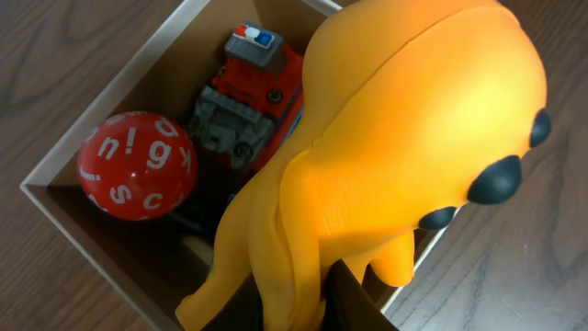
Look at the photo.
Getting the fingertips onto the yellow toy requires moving 3 cm right, 5 cm up and 0 cm forward.
